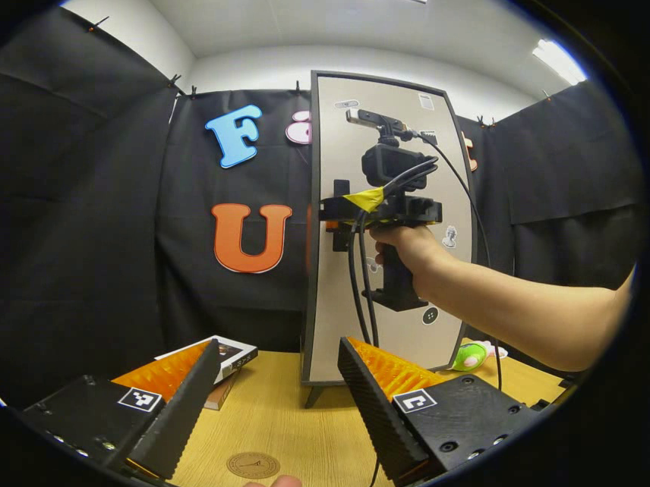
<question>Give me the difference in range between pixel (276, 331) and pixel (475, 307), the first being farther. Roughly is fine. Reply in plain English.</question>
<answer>Along the optical axis, pixel (276, 331) lies beyond pixel (475, 307) by 25 inches.</answer>
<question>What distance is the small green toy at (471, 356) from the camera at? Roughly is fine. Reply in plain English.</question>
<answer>In camera coordinates, the small green toy at (471, 356) has a depth of 22 inches.</answer>
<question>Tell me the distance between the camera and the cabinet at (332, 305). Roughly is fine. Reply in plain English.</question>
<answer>In camera coordinates, the cabinet at (332, 305) has a depth of 18 inches.</answer>
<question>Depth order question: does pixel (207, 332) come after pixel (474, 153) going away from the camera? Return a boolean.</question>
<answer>false</answer>
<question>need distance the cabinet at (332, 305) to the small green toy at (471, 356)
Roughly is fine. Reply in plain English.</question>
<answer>A string stretched from the cabinet at (332, 305) to the small green toy at (471, 356) would measure 21 inches.</answer>
